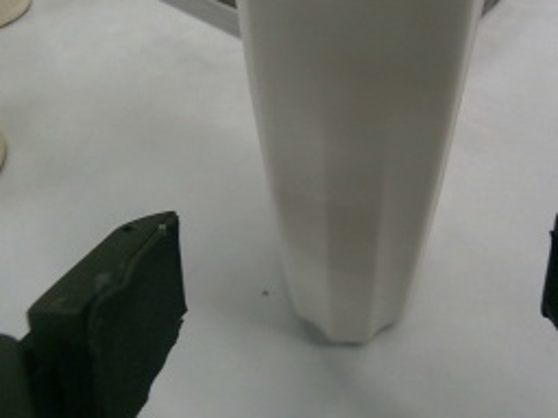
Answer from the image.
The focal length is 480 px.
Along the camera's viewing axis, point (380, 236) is 12.6 centimeters out.
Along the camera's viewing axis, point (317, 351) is 17.4 centimeters out.
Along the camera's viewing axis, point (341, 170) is 10.7 centimeters out.
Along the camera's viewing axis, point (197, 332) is 18.5 centimeters out.
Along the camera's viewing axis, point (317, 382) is 16.8 centimeters out.
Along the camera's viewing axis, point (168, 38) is 30.2 centimeters out.
